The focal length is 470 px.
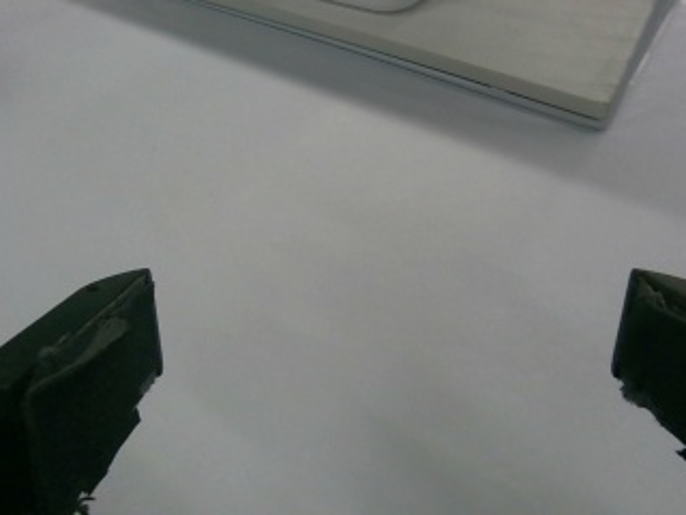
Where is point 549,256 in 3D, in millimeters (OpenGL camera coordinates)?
(87, 0, -196)

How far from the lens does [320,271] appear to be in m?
0.201

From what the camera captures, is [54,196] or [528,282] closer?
[528,282]

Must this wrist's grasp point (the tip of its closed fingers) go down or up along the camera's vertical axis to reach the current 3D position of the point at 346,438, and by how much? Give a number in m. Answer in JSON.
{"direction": "down", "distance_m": 0.056}

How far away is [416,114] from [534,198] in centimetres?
8.2

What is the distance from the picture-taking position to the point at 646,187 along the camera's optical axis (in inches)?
8.39

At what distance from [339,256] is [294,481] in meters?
0.092

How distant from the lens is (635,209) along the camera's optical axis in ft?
0.677

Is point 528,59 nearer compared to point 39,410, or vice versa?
point 39,410

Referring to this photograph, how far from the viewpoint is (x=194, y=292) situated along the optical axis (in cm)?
19.9

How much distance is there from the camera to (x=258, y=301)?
0.194 meters

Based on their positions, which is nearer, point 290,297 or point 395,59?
point 290,297

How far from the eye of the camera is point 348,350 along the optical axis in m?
0.178

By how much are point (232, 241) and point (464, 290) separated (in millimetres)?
105

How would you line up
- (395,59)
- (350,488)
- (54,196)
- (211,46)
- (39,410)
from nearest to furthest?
(39,410)
(350,488)
(54,196)
(395,59)
(211,46)

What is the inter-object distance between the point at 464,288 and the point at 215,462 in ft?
0.372

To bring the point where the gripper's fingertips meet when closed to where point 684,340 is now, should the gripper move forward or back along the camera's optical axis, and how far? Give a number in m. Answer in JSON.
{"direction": "back", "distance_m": 0.040}

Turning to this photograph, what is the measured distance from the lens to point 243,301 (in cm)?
19.4

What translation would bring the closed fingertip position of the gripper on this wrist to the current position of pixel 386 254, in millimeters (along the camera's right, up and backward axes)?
(10, 8, -91)

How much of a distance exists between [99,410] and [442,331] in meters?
0.133

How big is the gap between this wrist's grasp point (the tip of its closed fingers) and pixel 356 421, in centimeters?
7.1

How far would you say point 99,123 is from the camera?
275 millimetres

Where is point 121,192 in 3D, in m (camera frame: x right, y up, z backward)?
(-0.114, 0.034, -0.238)

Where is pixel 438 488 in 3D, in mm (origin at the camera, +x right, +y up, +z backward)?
(30, -73, -148)

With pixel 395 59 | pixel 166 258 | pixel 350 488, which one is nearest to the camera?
pixel 350 488

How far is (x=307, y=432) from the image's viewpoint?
6.35 inches

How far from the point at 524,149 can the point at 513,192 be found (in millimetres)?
31
